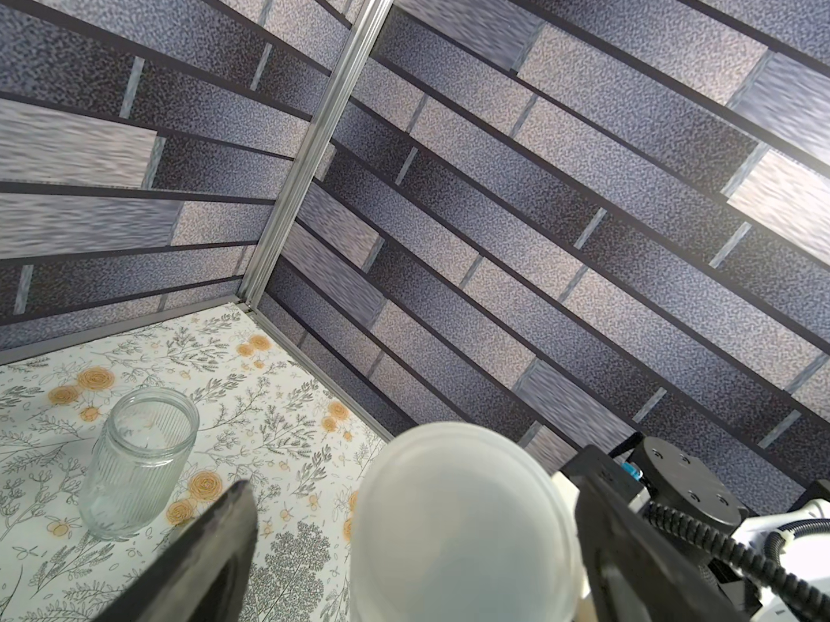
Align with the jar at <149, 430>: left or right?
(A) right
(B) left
B
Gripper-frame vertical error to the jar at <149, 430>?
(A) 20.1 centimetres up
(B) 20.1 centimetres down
B
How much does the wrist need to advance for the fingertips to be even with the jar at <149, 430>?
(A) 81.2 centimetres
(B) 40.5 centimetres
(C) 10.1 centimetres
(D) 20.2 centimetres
D
